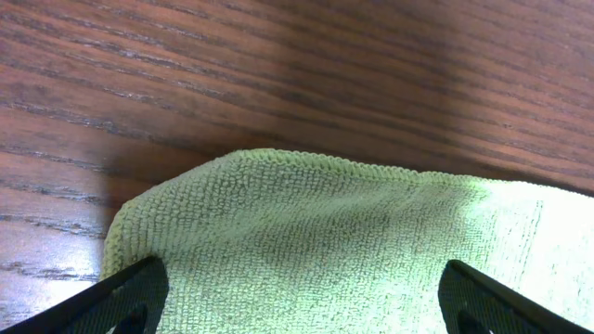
how far away is the green cloth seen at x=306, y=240 from the camera in this shot
Answer in inches.
4.2 in.
